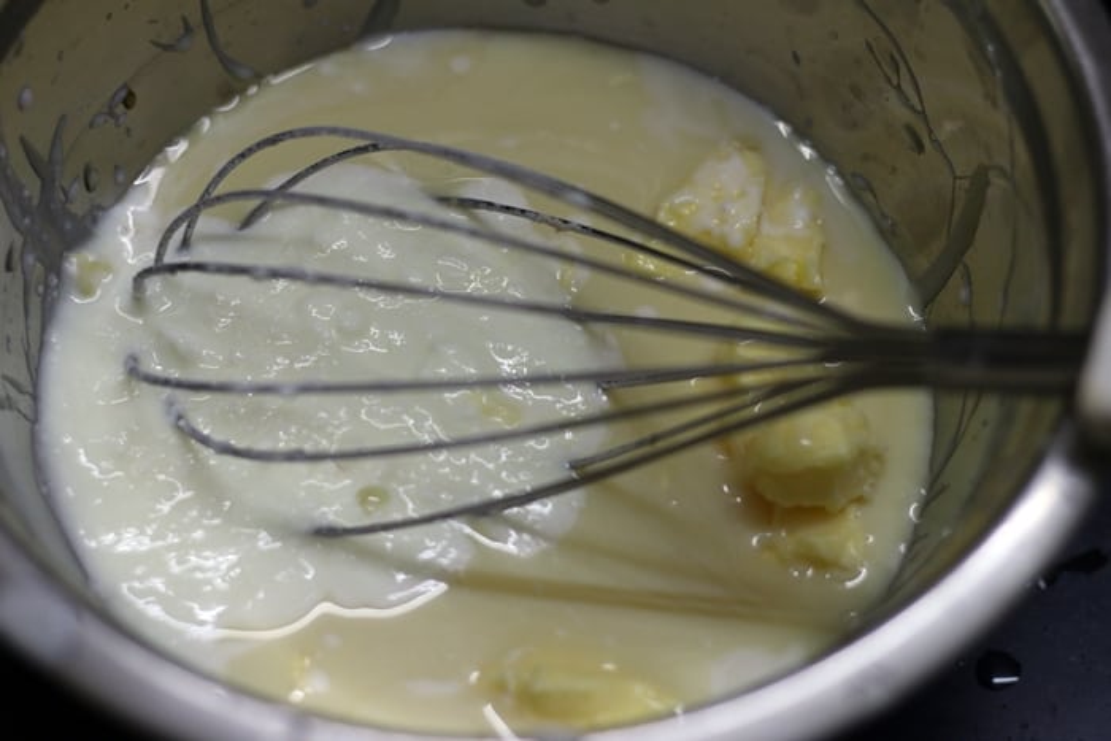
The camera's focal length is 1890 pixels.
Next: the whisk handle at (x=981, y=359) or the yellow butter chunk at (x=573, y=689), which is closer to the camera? whisk handle
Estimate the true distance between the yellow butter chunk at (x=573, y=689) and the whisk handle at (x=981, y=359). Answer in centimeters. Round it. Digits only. 9
